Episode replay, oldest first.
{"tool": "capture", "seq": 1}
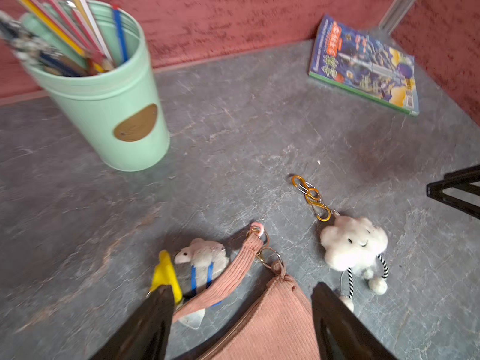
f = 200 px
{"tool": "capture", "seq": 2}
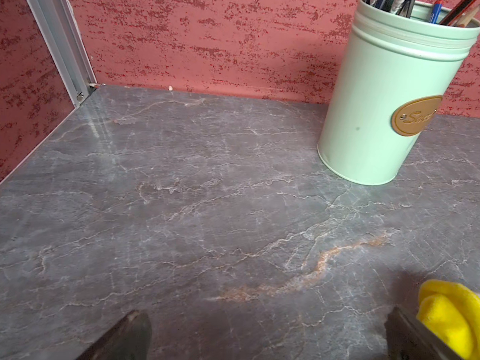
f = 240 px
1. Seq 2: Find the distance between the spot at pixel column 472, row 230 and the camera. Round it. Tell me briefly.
Close to 23cm.
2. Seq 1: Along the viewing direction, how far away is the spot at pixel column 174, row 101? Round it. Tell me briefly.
The depth is 37cm.
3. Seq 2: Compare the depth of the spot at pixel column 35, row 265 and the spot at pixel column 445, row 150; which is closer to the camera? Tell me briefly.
The spot at pixel column 35, row 265 is in front.
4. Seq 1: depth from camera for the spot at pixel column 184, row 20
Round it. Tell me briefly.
Maybe 36cm.
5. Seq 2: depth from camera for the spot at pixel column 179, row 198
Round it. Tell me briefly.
26cm.
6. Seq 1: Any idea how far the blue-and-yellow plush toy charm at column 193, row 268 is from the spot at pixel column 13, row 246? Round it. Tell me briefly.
roughly 22cm
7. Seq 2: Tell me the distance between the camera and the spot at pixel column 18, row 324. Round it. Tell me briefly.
It's roughly 18cm from the lens.
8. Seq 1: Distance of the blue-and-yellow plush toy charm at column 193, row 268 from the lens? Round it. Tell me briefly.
About 22cm from the camera.
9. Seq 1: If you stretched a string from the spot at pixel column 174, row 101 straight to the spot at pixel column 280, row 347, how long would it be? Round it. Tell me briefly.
Somewhere around 38cm.
